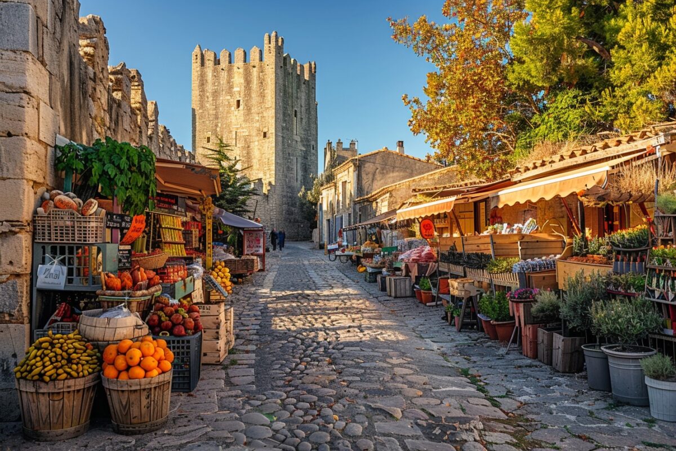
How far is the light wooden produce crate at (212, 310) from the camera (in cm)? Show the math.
Edges: (199, 310), (224, 308)
True size ≈ 30.9 cm
Apparent size = √((224 − 199)² + (310 − 308)²) = 25 px
Focal length ≈ 470 px
Distance = focal length × true size ÷ apparent size = 470 × 30.9 ÷ 25 = 580.9 cm
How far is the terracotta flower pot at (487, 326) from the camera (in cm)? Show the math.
Edges: (482, 314), (492, 340)
True size ≈ 40.4 cm
Apparent size = √((492 − 482)² + (340 − 314)²) = 28 px
Distance = focal length × true size ÷ apparent size = 470 × 40.4 ÷ 28 = 678.1 cm
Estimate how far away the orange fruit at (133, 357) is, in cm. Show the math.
Edges: (133, 347), (133, 366)
True size ≈ 14.4 cm
Apparent size = 366 − 347 = 19 px
Distance = focal length × true size ÷ apparent size = 470 × 14.4 ÷ 19 = 356.2 cm
